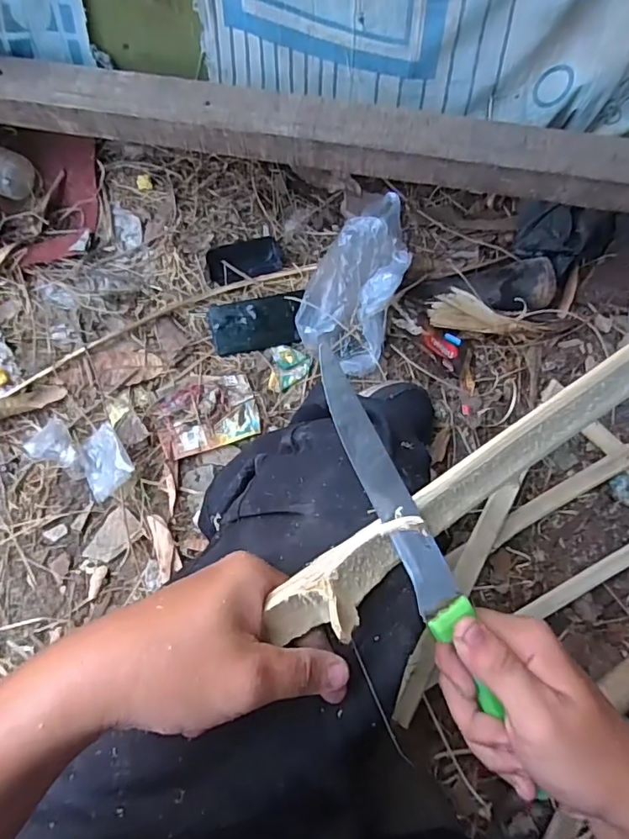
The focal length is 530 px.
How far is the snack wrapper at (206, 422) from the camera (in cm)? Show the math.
Edges: (155, 426), (254, 397)
Real size across the view ≈ 14.8 cm
Size in the image = √((254 − 155)² + (426 − 397)²) = 103 px
Depth = focal length × real size ÷ size in the image = 530 × 14.8 ÷ 103 = 76.2 cm
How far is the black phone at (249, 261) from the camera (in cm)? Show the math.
Edges: (207, 270), (282, 251)
Real size across the view ≈ 11.6 cm
Size in the image = √((282 − 207)² + (270 − 251)²) = 77 px
Depth = focal length × real size ÷ size in the image = 530 × 11.6 ÷ 77 = 79.8 cm
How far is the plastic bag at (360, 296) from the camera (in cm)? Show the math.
Edges: (396, 194), (341, 368)
Real size across the view ≈ 26.3 cm
Size in the image = √((396 − 341)² + (368 − 194)²) = 182 px
Depth = focal length × real size ÷ size in the image = 530 × 26.3 ÷ 182 = 76.6 cm
